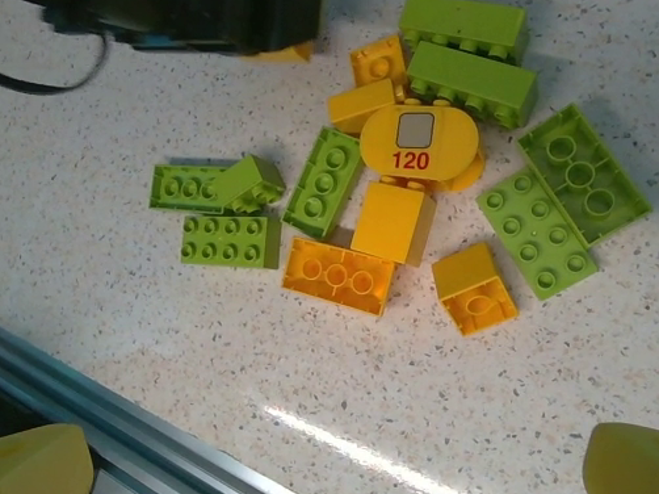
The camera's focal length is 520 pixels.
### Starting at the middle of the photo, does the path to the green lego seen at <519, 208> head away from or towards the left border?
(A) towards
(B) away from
B

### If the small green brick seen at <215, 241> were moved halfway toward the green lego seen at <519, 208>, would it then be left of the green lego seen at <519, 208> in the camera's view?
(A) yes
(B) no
A

